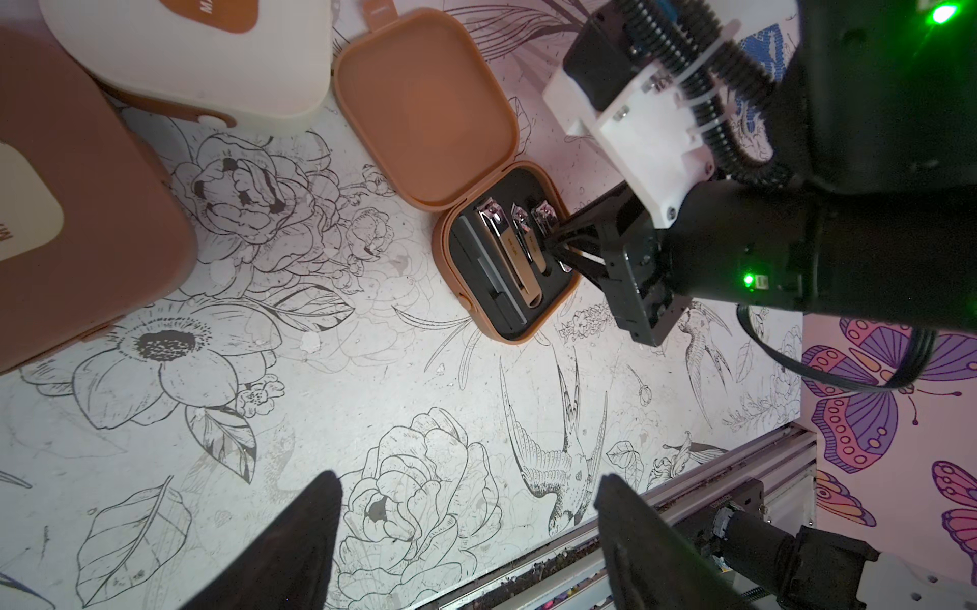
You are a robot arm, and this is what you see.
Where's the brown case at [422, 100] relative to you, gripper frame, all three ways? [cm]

3.3 cm to the left, 9.7 cm up and 20.2 cm forward

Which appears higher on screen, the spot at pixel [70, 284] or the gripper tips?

the spot at pixel [70, 284]

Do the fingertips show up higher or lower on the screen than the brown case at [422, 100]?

lower

